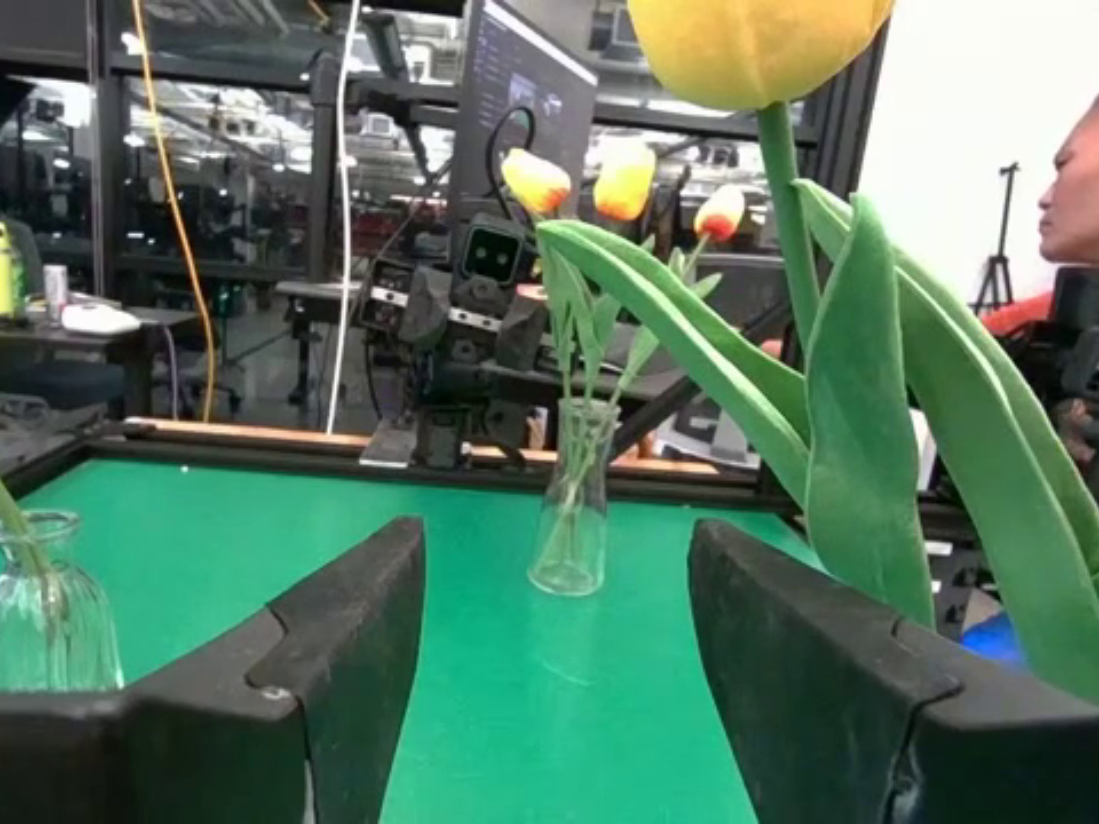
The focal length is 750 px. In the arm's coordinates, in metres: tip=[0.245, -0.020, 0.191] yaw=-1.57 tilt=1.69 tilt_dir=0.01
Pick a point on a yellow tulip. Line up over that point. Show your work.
Yellow tulip: at (745, 53)
Going straight down, the gripper lands at: (563, 549)
Error right in the picture ≈ 0.012 m
Error up in the picture ≈ -0.012 m, ignoring height (the point only appears above the landing spot because of the viewpoint)
Picture right, in the arm's axes = (cos(yaw), sin(yaw)) = (cos(-1.57), sin(-1.57)) = (0.001, -1.000)
Picture up, in the arm's axes = (-sin(yaw), cos(yaw)) = (1.000, 0.001)
Move = error right × picture right + error up × picture up = 0.012 × (0.001, -1.000) + (-0.012) × (1.000, 0.001) = (-0.012, -0.012) m
New position = tip + move = (0.245, -0.020) + (-0.012, -0.012) = (0.233, -0.032) m
Length of the move = √((-0.012)² + (-0.012)²) = 0.017 m
Already lined up (within 0.02 m)? 0.017 < 0.02, so yes
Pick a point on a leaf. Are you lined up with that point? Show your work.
Leaf: at (866, 539)
Going straight down, the gripper lands at: (563, 549)
Error right in the picture ≈ 0.052 m
Error up in the picture ≈ 0.012 m
Picture right, in the arm's axes = (cos(yaw), sin(yaw)) = (cos(-1.57), sin(-1.57)) = (0.001, -1.000)
Picture up, in the arm's axes = (-sin(yaw), cos(yaw)) = (1.000, 0.001)
Move = error right × picture right + error up × picture up = 0.052 × (0.001, -1.000) + 0.012 × (1.000, 0.001) = (0.012, -0.052) m
New position = tip + move = (0.245, -0.020) + (0.012, -0.052) = (0.257, -0.072) m
Length of the move = √(0.012² + (-0.052)²) = 0.053 m
Lined up (within 0.02 m)? 0.053 ≥ 0.02, so no
